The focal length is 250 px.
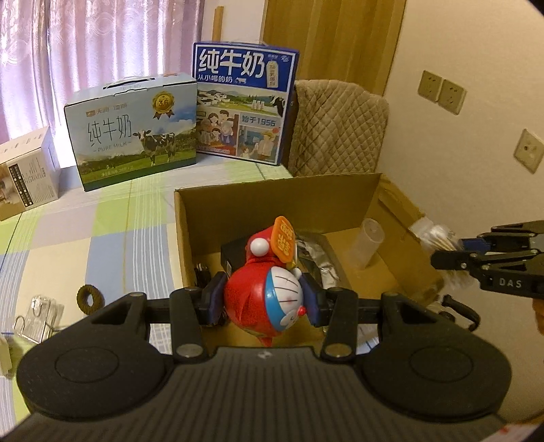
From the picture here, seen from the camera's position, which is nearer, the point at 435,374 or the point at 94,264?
the point at 435,374

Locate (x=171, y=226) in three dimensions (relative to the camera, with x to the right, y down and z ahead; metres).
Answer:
(-0.156, 0.012, 0.401)

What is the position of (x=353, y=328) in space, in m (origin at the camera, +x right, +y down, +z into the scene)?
(0.027, 0.034, 0.072)

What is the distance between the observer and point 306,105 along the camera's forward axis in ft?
1.963

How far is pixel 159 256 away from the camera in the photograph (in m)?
0.354

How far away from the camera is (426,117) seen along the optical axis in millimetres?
569

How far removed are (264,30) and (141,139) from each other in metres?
0.360

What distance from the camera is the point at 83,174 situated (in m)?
0.400

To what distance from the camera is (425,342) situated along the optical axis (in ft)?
0.184

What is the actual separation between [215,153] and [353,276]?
15.83 inches

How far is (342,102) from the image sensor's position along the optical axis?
64.0 cm

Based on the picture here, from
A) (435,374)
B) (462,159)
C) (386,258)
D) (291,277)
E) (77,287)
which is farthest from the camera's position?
(462,159)

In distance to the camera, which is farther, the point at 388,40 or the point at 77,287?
the point at 388,40

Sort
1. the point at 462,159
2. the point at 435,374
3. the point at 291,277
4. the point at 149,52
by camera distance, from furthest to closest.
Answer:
1. the point at 149,52
2. the point at 462,159
3. the point at 291,277
4. the point at 435,374

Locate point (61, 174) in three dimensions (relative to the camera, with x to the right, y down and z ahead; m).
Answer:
(-0.491, -0.109, 0.456)

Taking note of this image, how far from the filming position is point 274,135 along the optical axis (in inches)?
20.79

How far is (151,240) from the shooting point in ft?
1.225

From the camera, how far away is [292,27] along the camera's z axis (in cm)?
47.4

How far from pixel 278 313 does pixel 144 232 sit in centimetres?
33.4

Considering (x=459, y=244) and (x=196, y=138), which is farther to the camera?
(x=196, y=138)

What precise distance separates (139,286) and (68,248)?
0.525 ft

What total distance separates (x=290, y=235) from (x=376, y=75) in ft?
2.344

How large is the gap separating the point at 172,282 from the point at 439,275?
0.371m
